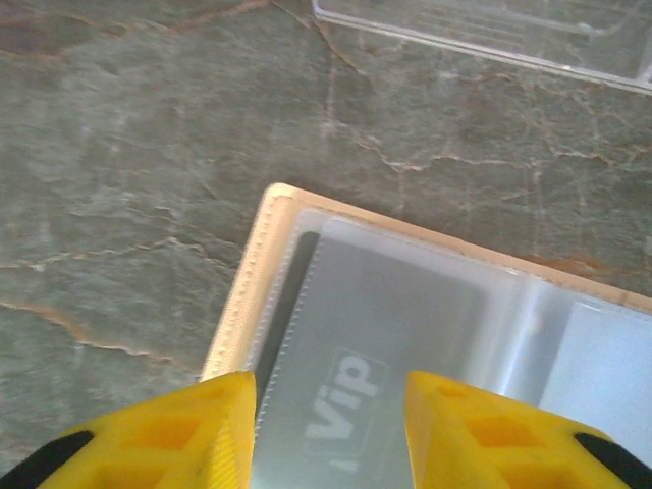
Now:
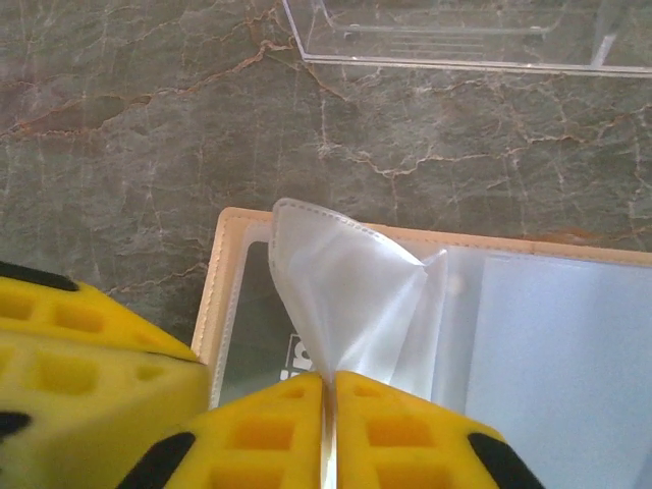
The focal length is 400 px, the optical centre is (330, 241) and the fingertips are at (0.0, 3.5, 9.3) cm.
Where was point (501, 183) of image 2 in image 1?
[519, 197]
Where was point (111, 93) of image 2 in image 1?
[75, 14]
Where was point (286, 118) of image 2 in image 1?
[288, 83]
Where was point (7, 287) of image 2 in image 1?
out of view
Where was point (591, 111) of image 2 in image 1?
[626, 131]
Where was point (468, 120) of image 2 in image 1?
[493, 120]
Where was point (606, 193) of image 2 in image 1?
[626, 223]
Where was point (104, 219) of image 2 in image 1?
[57, 170]
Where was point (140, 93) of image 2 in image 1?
[111, 21]
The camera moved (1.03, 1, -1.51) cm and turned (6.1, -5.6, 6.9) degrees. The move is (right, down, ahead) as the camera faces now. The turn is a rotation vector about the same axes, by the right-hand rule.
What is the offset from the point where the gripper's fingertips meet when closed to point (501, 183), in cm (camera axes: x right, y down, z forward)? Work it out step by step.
In image 1: (519, 197)
Lens distortion: small
With the camera's turn undone = (519, 197) rotated by (-6.1, 5.6, -6.9) degrees = (563, 213)
Shift in x = 563 - 501 = 62 px
Pixels from centre = 563 - 330 = 233 px
Depth = (focal length · move right - pixels from centre · move ahead) / shift = (400 · 1.03 - 233 · (-1.51)) / 62 = (412 - (-351.83)) / 62 = 763.83 / 62 = 12.3 cm
Right of the camera = (x - centre x) · depth / focal length = (501 - 330) · 12.3 / 400 = 5.3 cm
Down from the camera = (y - centre y) · depth / focal length = (183 - 241) · 12.3 / 400 = -1.8 cm
Offset = (right, down, depth) - fingertips = (5.3, -1.8, 12.3) - (0.0, 3.5, 9.3) = (5.3, -5.3, 3.0) cm
Would the fingertips close on that exact spot? no
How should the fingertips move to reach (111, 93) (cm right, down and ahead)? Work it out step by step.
In image 1: (75, 14)
Lens distortion: small
With the camera's turn undone = (75, 14) rotated by (-6.1, 5.6, -6.9) degrees = (117, 104)
Shift in y = 104 - 93 = 11 px
Pixels from centre = 104 - 241 = -137 px
Depth = (focal length · move down - pixels from centre · move ahead) / shift = (400 · 1 - (-137) · (-1.51)) / 11 = (400 - 206.87) / 11 = 193.13 / 11 = 17.6 cm
Right of the camera ≈ -9.8 cm
Down from the camera ≈ -6.6 cm
Offset = (right, down, depth) - fingertips = (-9.8, -6.6, 17.6) - (0.0, 3.5, 9.3) = (-9.8, -10.1, 8.3) cm
Would the fingertips close on that exact spot? no
